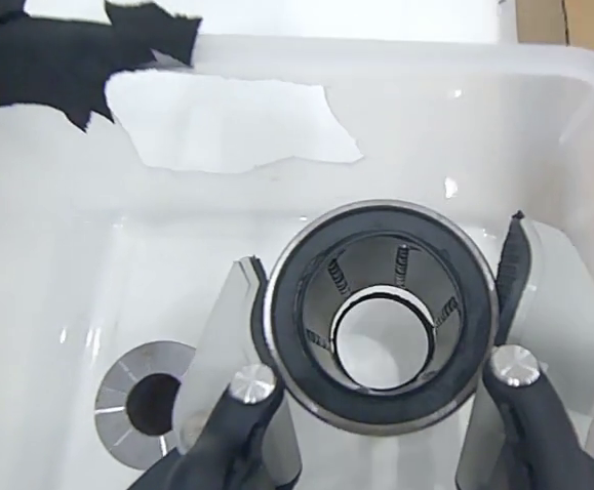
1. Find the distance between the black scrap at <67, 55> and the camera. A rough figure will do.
0.15 m.
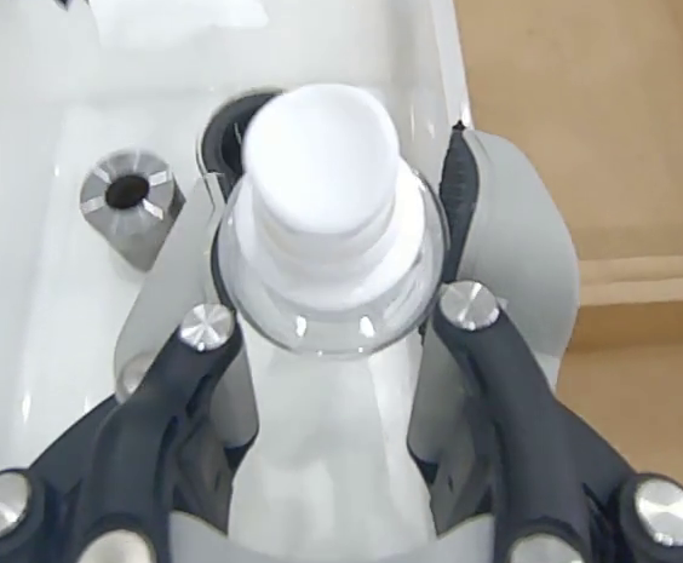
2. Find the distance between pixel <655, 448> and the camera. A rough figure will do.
0.25 m.
